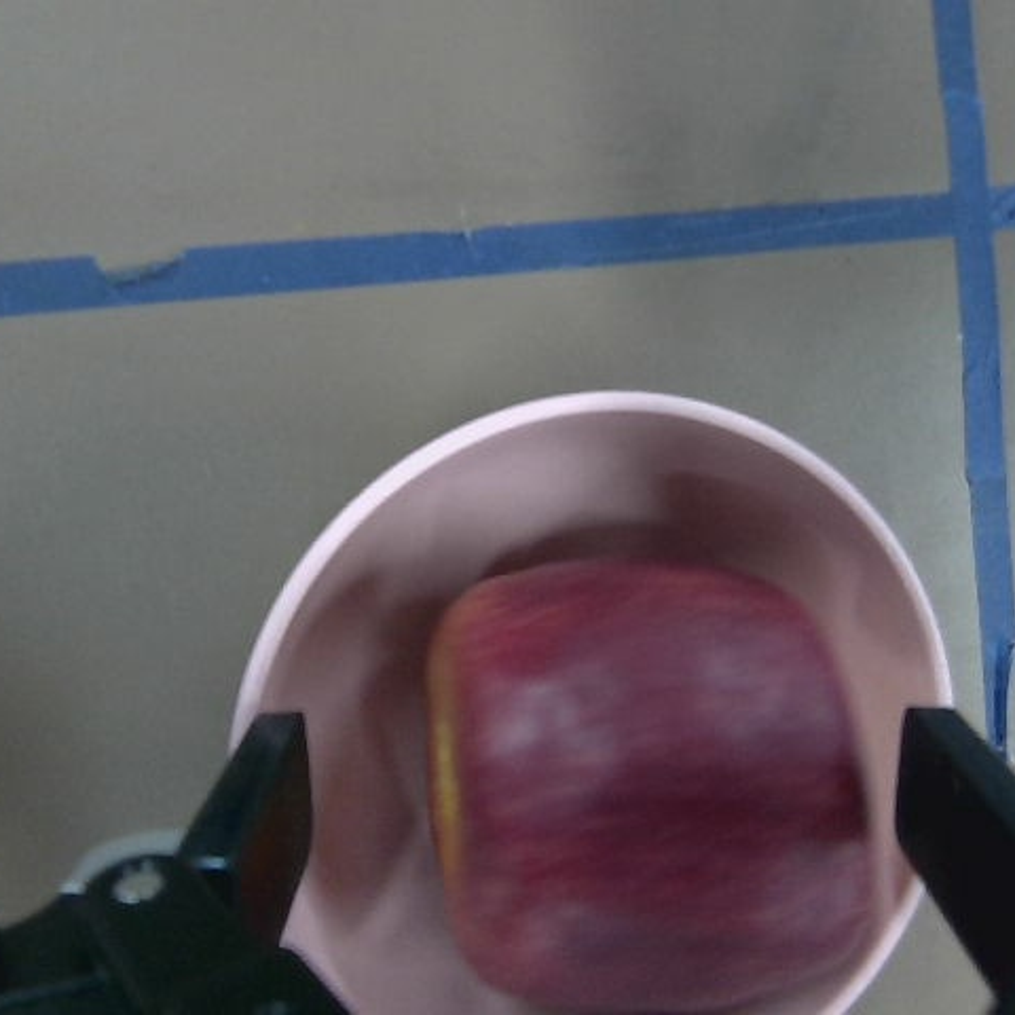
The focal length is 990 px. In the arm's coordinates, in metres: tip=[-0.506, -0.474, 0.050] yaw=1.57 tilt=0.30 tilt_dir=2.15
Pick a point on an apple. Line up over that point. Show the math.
Apple: at (650, 819)
Where the gripper would land: (600, 744)
Gap right in the image ≈ 0.003 m
Gap up in the image ≈ -0.007 m
Image right, in the arm's axes = (cos(yaw), sin(yaw)) = (cos(1.57), sin(1.57)) = (0.001, 1.000)
Image up, in the arm's axes = (-sin(yaw), cos(yaw)) = (-1.000, 0.001)
Move = gap right * image right + gap up * image up = 0.003 * (0.001, 1.000) + (-0.007) * (-1.000, 0.001) = (0.007, 0.003) m
Target = tip + move = (-0.506, -0.474) + (0.007, 0.003) = (-0.499, -0.471) m
Length of the move = sqrt(0.007^2 + 0.003^2) = 0.008 m
Already lined up (within 0.02 m)? 0.008 < 0.02, so yes
